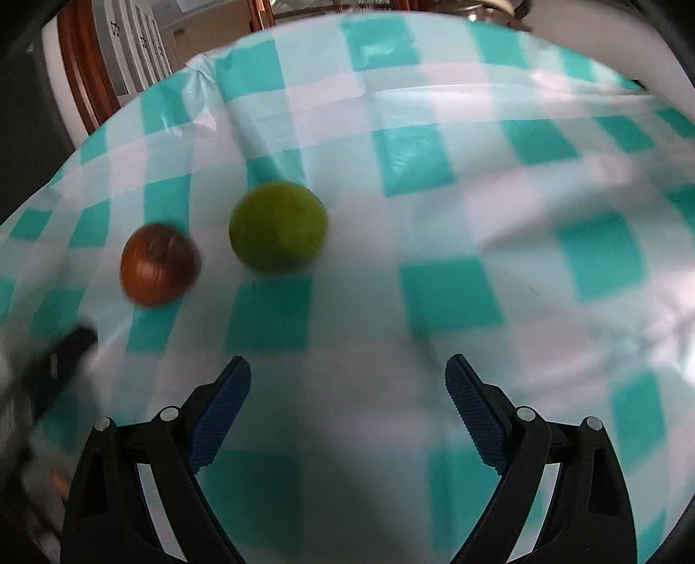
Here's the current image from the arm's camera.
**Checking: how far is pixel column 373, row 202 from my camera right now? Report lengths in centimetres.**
Estimated at 18.7 cm.

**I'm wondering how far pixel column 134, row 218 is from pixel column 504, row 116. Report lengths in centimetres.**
Close to 34.2 cm.

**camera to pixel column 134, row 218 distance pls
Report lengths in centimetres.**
I'd say 18.8 cm.

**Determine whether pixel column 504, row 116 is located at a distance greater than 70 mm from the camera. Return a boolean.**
true

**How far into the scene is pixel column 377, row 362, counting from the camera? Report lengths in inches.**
Roughly 5.0 in from the viewpoint.

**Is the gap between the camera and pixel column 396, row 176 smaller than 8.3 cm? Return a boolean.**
false

